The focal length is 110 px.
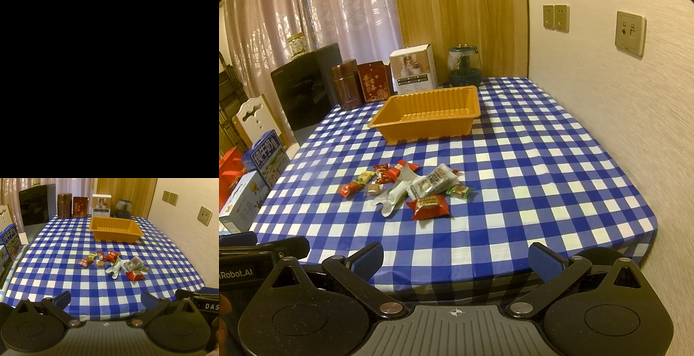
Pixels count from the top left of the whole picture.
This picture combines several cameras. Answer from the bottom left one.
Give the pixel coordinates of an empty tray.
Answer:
[116,229]

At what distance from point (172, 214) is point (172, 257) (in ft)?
1.142

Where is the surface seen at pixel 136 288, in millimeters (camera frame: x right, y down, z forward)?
(89, 70, 340)

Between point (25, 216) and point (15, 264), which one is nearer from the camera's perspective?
point (15, 264)

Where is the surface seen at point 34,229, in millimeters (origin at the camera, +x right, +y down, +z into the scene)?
(-754, -373, 829)

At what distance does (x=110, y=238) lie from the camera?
525 millimetres

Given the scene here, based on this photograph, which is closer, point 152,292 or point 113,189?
point 152,292

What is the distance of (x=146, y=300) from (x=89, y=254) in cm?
34.2

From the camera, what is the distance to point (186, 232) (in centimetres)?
51.6

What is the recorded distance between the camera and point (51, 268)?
0.346 meters

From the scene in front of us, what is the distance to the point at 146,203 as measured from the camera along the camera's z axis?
80.4cm

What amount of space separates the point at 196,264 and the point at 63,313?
663mm

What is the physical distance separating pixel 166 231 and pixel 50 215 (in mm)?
1023

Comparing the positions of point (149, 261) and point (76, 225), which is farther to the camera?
point (76, 225)

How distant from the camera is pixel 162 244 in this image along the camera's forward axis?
595mm

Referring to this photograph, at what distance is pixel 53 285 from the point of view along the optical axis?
0.981ft

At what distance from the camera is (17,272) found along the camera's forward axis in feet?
0.967

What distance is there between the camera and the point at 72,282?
0.322 m
